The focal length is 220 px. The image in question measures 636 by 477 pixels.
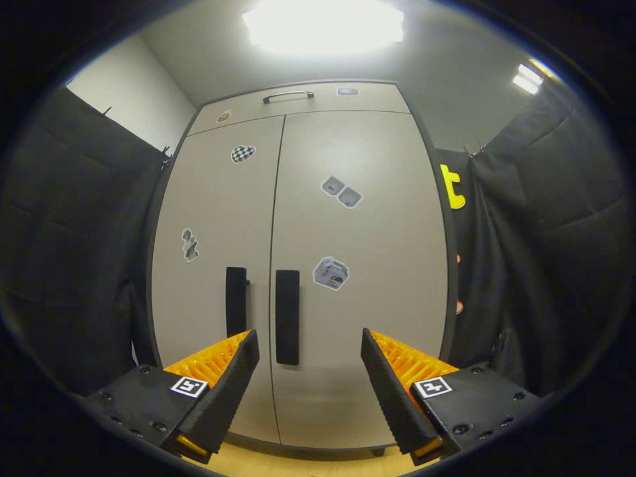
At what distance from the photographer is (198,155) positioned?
36.4 centimetres

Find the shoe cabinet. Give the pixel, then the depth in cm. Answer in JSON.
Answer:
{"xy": [311, 265], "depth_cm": 28.8}

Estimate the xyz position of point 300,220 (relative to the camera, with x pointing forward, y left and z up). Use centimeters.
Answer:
(30.4, 2.5, 2.9)

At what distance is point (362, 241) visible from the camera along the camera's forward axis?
0.286 m

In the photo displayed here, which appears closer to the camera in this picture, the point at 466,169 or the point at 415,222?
the point at 415,222

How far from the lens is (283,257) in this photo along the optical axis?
0.970ft

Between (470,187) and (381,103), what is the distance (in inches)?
32.04

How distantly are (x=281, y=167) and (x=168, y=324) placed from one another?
388mm

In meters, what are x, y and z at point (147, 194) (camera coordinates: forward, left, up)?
(0.984, 1.053, 0.321)

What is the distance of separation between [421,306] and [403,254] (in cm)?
8.7

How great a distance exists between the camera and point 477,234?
2.571 feet

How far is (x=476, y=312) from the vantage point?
71.1 cm

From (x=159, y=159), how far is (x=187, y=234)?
133.1 cm

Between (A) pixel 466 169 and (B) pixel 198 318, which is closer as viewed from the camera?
(B) pixel 198 318

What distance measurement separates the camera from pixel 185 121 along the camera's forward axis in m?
1.564

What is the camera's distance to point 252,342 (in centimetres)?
13.0

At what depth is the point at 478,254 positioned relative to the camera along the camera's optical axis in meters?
0.766
